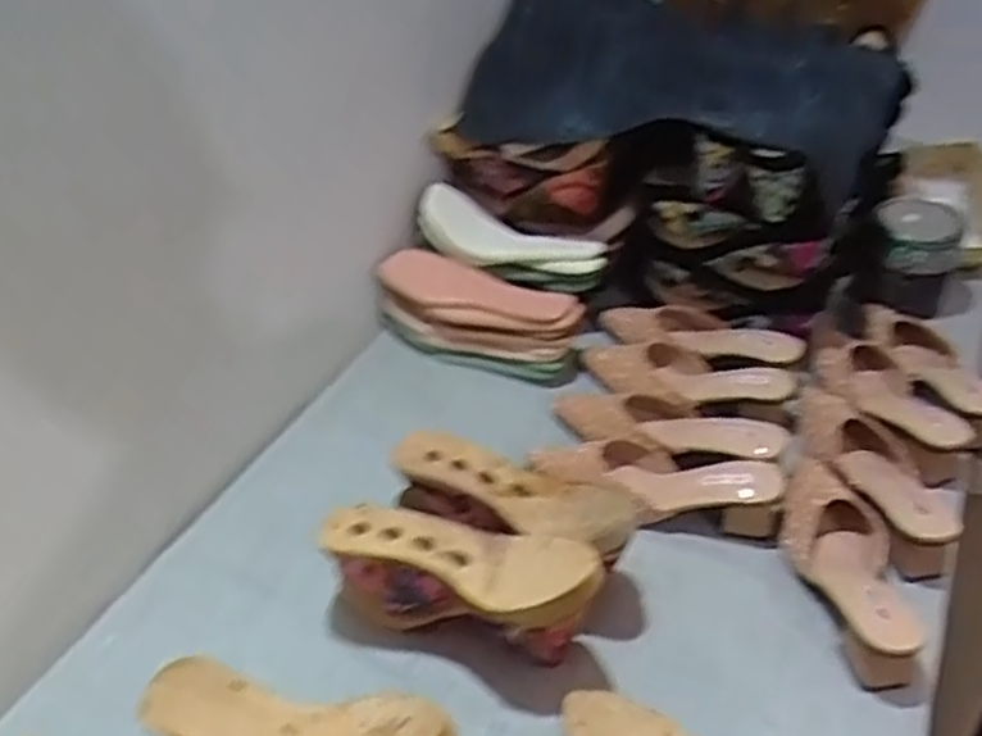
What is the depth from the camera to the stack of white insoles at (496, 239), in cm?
111.0
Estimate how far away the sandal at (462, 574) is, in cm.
76.1
